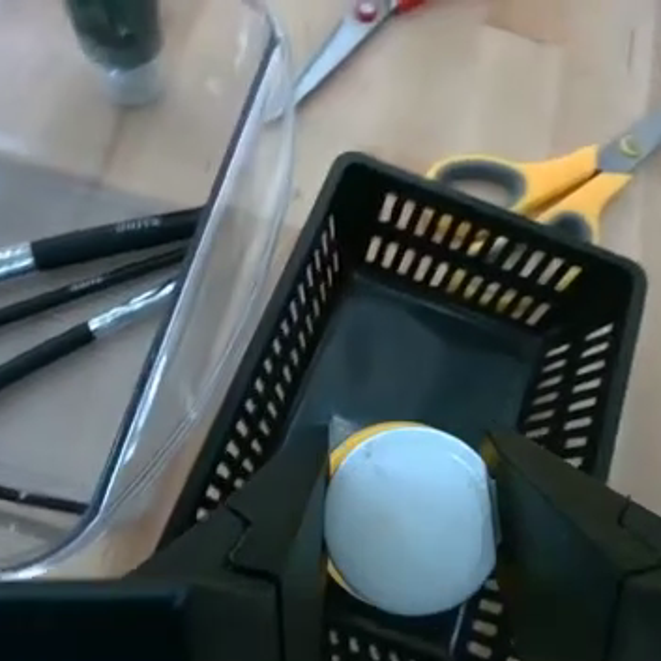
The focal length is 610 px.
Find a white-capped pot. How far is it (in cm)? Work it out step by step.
Location: (403, 521)
Edges: (404, 614), (418, 424)
Span in the image = sqrt((418 - 404)^2 + (614 - 424)^2) = 191 px
Actual span: about 2.7 cm
Distance from the camera = focal length * actual span / span in the image = 610 * 2.7 / 191 = 8.6 cm
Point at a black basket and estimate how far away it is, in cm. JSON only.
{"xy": [469, 319], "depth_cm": 24.6}
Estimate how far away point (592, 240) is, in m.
0.26
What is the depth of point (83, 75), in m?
0.27
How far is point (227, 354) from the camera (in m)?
0.23
